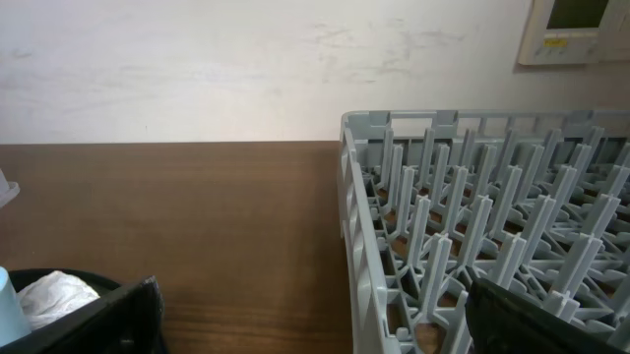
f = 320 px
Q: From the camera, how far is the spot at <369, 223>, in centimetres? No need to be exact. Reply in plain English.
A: The range from the camera to the spot at <369, 223> is 23 cm.
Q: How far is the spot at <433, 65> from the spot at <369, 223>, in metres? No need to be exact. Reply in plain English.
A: The distance from the spot at <433, 65> to the spot at <369, 223> is 0.43 m.
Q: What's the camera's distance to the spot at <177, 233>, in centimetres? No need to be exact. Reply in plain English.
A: Along the camera's viewing axis, the spot at <177, 233> is 39 cm out.
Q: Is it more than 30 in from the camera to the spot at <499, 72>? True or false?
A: False.
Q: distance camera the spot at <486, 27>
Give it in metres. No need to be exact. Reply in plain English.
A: Looking through the camera, the spot at <486, 27> is about 0.53 m away.
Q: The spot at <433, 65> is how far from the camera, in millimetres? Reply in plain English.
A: Along the camera's viewing axis, the spot at <433, 65> is 556 mm out.
